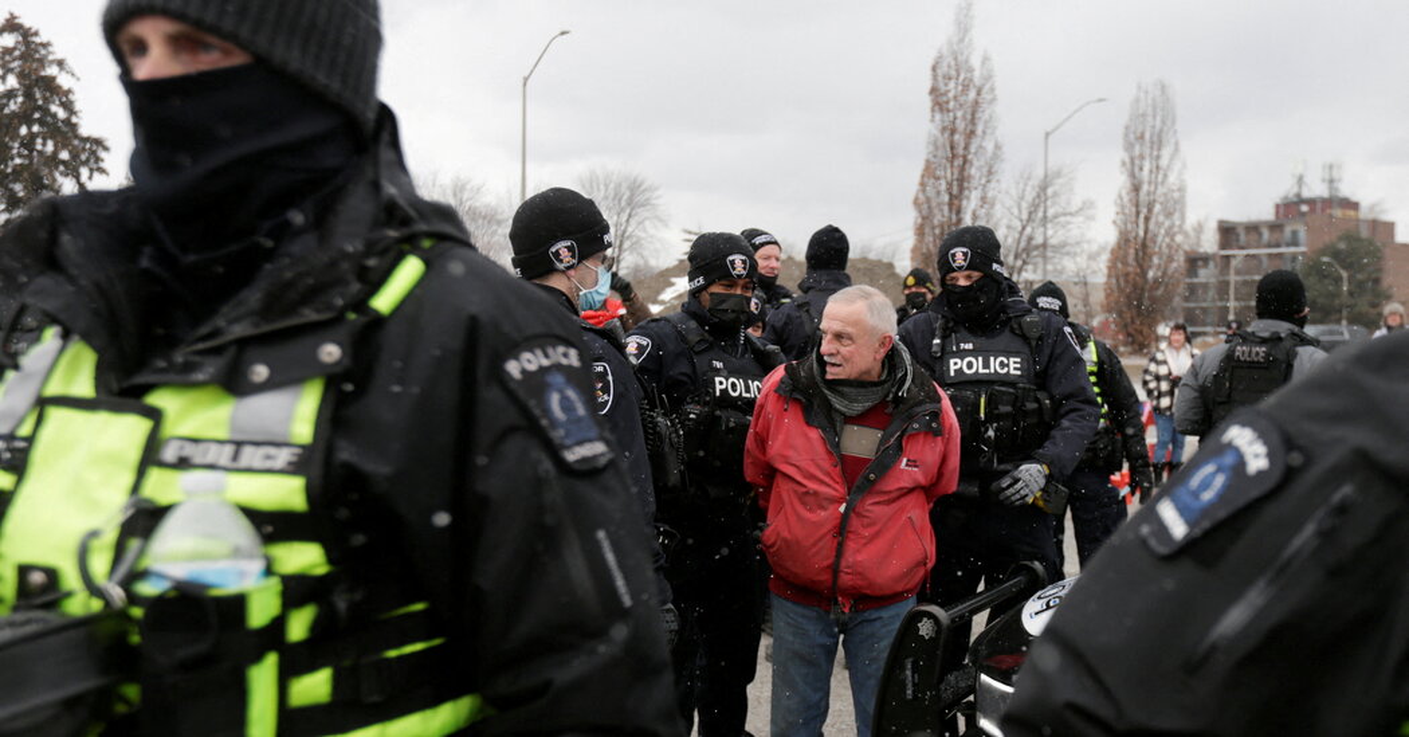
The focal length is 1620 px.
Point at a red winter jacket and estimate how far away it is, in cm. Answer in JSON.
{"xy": [838, 516], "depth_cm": 386.2}
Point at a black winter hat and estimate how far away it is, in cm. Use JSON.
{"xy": [557, 232], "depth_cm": 374.6}
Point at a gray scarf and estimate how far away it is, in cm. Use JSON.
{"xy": [867, 391], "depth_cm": 394.1}
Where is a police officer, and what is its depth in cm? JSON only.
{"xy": [585, 285], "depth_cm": 385.0}
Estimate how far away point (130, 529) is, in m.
2.091
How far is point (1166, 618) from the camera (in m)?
1.956
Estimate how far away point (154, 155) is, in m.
2.250
